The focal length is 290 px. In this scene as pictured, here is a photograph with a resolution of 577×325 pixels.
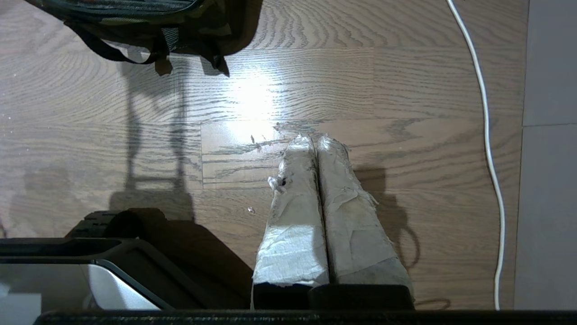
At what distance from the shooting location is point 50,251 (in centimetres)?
33.3

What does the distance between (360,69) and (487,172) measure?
30.4 centimetres

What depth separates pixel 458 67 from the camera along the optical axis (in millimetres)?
520

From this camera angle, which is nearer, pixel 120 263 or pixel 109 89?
pixel 120 263

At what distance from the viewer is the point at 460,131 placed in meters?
0.53

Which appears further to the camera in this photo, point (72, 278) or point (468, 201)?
point (468, 201)

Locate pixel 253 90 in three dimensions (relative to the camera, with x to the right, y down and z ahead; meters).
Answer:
(-0.068, -0.136, 0.538)

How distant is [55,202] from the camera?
57.0 cm

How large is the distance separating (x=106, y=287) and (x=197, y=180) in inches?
10.42

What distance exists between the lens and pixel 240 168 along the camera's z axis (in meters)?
0.55

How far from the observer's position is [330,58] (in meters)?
0.53

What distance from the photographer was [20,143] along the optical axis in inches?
22.15

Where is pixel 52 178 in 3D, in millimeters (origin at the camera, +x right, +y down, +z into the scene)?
(-467, 28, 566)

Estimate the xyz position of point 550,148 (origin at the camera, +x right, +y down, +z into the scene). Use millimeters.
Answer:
(426, -26, 471)

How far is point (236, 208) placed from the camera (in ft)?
1.83

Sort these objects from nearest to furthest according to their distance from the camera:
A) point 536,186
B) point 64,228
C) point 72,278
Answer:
point 72,278
point 536,186
point 64,228

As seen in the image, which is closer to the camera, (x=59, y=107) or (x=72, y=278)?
(x=72, y=278)

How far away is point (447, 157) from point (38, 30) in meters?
0.80

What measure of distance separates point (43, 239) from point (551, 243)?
76.2 centimetres

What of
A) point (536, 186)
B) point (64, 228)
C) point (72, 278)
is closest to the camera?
point (72, 278)

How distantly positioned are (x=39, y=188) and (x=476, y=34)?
2.874ft

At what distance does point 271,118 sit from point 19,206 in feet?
1.75

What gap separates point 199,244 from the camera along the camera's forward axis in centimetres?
56.8
